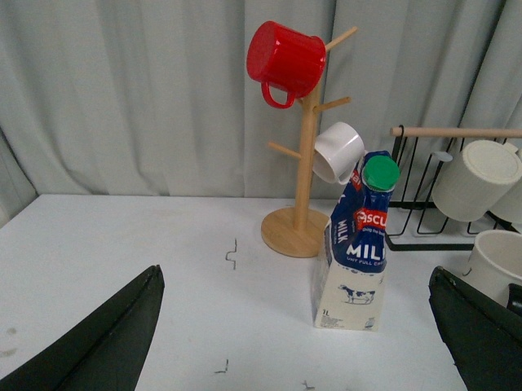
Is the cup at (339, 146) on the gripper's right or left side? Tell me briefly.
Looks like right.
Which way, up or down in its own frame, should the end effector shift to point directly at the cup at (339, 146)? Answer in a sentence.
The gripper should go down.
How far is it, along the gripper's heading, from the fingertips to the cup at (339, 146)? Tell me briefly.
About 363 millimeters.
